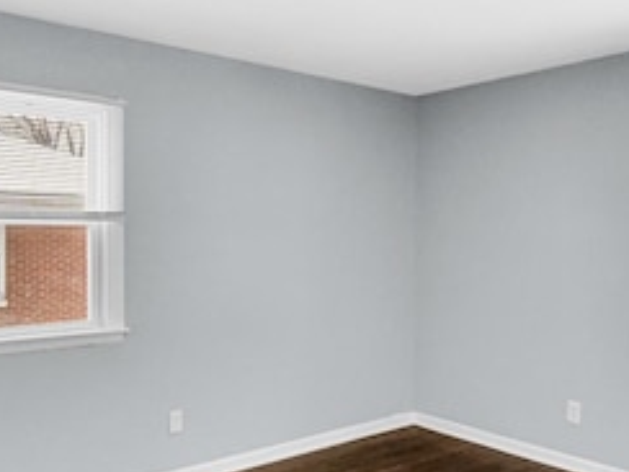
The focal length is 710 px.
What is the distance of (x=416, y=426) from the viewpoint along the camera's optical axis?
16.5 feet

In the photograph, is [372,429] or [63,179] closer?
[63,179]

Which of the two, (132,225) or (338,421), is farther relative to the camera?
(338,421)

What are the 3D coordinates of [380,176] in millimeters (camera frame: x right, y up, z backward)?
(465, 407, -4919)

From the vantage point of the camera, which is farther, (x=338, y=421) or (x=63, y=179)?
(x=338, y=421)

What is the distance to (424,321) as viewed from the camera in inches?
200

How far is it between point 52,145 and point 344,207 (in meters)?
1.90

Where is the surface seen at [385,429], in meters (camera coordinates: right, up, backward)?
(0.50, -1.36, -4.91)

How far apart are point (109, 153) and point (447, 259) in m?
2.39

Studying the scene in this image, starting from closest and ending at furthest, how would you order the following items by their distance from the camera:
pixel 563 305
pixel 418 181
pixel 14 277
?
1. pixel 14 277
2. pixel 563 305
3. pixel 418 181

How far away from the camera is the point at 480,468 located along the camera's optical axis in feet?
13.7

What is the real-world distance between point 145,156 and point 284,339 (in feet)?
4.66

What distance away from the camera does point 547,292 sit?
4261mm

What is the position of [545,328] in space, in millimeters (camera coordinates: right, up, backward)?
(1416, -571, -4277)

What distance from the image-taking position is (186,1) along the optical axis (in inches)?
126

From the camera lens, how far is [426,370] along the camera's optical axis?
5.04 metres

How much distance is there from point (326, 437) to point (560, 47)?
277 cm

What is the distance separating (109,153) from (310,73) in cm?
146

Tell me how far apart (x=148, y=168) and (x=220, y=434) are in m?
1.57

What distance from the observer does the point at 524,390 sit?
437 centimetres

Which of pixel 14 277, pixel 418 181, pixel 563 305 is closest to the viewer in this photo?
pixel 14 277

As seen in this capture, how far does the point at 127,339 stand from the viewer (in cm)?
374

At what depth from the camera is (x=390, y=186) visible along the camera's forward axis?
16.3ft
